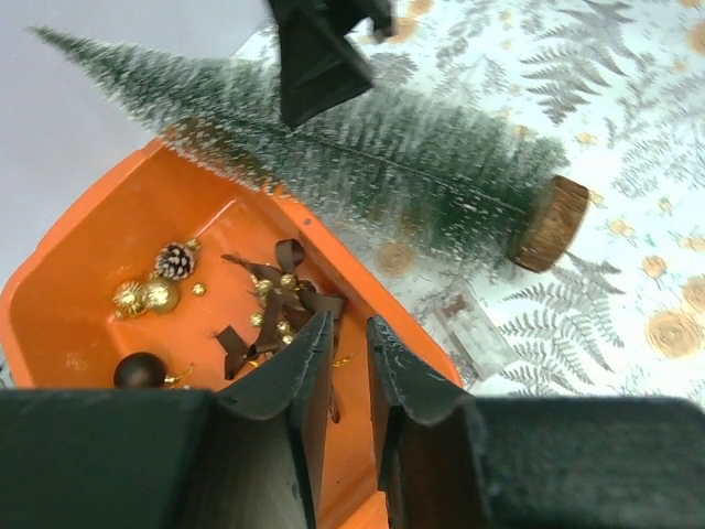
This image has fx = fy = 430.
<question>Would the fingers be to the left of the dark ball at [140, 369] in this picture?
Options: No | Yes</question>
<answer>No</answer>
<question>So if the arm pushes the gripper 20 in forward, do the fingertips end up past the pine cone or not?
Options: Yes | No</question>
<answer>Yes</answer>
<question>In the camera's frame, what displacement brings the dark ball at [140, 369] to where the gold glitter ball at [162, 294] is? Give left/right, up/down and forward/back.
Options: right 0 in, down 3 in, forward 1 in | right 0 in, up 3 in, forward 1 in</question>
<answer>right 0 in, up 3 in, forward 1 in</answer>
<question>In the camera view, which horizontal direction from the gripper is the pine cone in?
Options: right | left</question>
<answer>left</answer>
<question>Vertical direction only, in the image: which way is the pine cone from the dark ball at [140, 369], up or down?
Options: up | down</question>
<answer>up</answer>
